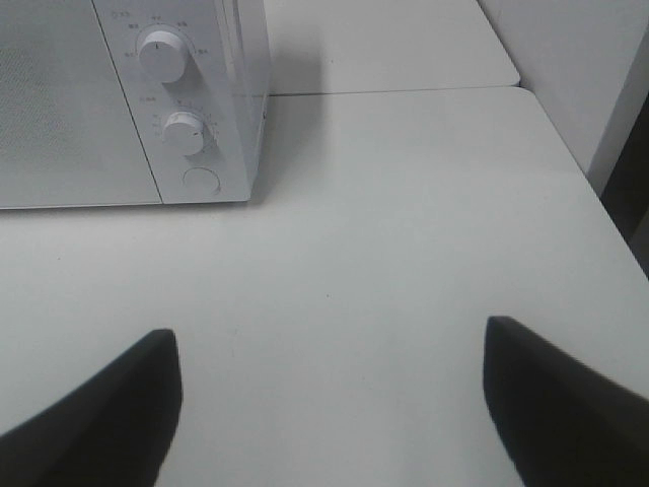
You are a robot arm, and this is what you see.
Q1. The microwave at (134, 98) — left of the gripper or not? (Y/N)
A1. Y.

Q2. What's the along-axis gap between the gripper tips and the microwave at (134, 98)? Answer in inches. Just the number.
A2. 14.2

